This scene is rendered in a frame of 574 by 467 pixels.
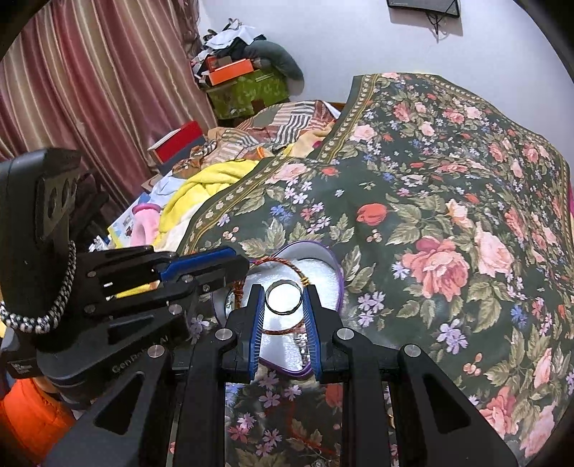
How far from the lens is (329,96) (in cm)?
130.2

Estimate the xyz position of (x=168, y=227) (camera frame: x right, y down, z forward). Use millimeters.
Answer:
(-212, -19, 387)

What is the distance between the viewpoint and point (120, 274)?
0.114 meters

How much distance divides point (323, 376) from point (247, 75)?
4.978 feet

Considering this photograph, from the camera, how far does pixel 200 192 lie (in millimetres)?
399

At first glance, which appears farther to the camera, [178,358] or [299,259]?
[299,259]

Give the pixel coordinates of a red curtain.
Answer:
(90, 90)

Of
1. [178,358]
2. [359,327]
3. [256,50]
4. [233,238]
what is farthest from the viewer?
[256,50]

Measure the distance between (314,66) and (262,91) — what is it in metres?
0.407

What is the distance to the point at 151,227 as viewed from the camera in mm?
498

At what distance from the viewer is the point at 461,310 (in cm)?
11.4

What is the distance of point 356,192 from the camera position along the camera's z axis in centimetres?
21.5

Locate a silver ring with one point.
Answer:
[284, 297]

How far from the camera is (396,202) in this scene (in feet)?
0.611

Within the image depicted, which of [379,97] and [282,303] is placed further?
[379,97]

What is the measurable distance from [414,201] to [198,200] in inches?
13.64

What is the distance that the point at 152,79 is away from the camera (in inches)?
43.24

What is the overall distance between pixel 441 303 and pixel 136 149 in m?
1.728

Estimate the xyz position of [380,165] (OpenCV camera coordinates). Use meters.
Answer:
(0.180, -0.129, 0.354)
